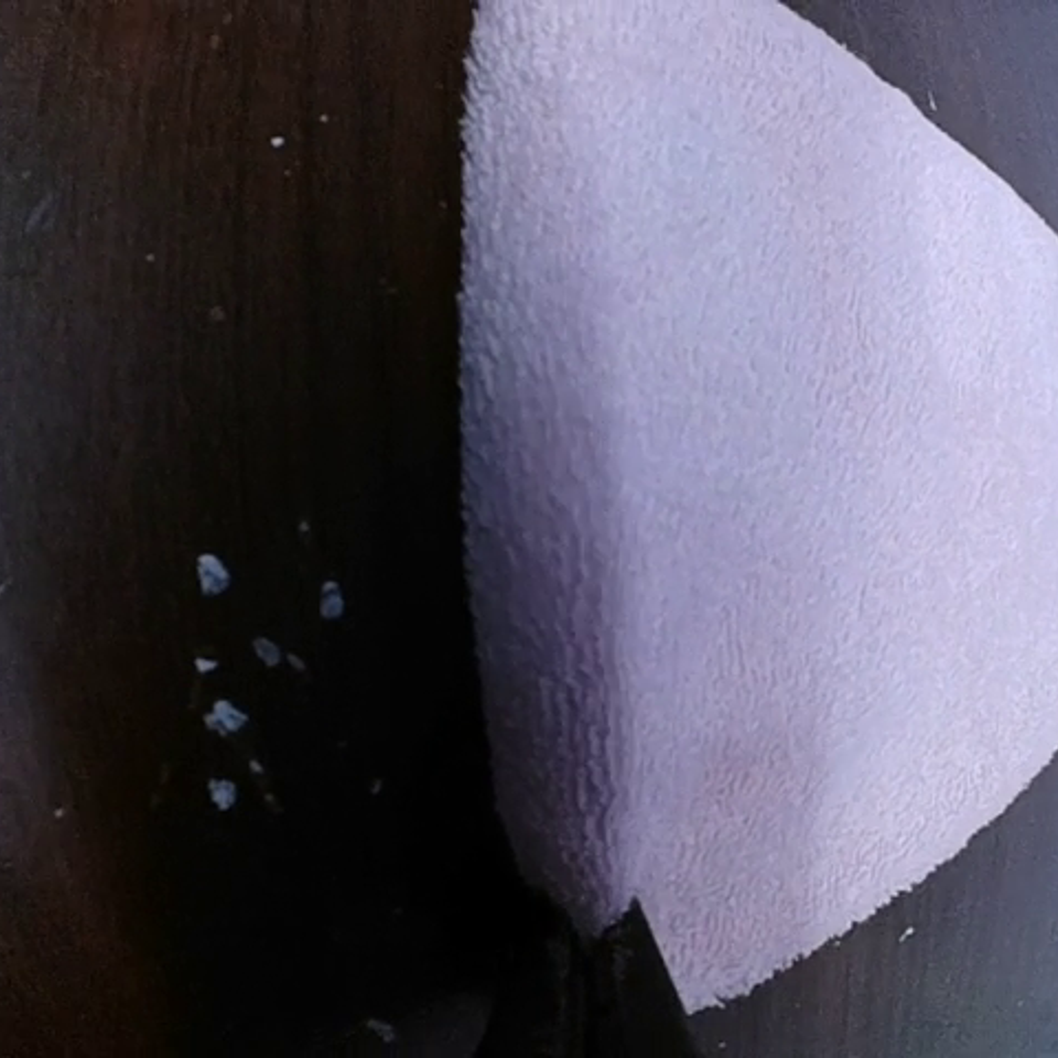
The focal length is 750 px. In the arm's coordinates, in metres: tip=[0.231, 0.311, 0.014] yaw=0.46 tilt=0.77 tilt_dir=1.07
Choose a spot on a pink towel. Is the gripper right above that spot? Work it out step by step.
Pink towel: at (814, 560)
Going straight down, the gripper lands at: (565, 910)
Gap right in the picture ≈ 0.036 m
Gap up in the picture ≈ 0.049 m
Picture right, in the arm's axes = (cos(yaw), sin(yaw)) = (cos(0.46), sin(0.46)) = (0.896, 0.444)
Picture up, in the arm's axes = (-sin(yaw), cos(yaw)) = (-0.444, 0.896)
Move = gap right × picture right + gap up × picture up = 0.036 × (0.896, 0.444) + 0.049 × (-0.444, 0.896) = (0.010, 0.060) m
New position = tip + move = (0.231, 0.311) + (0.010, 0.060) = (0.241, 0.371) m
Length of the move = √(0.010² + 0.060²) = 0.061 m
Lined up (within 0.02 m)? 0.061 ≥ 0.02, so no
